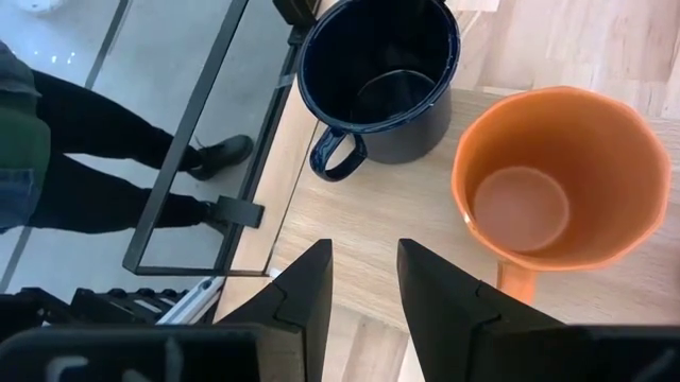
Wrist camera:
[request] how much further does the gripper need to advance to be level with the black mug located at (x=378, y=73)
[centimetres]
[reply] around 20.1 cm
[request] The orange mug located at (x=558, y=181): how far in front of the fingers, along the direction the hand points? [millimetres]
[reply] around 121 mm
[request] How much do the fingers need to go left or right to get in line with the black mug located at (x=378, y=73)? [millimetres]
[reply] right by 23 mm
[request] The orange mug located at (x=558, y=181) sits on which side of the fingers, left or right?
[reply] right
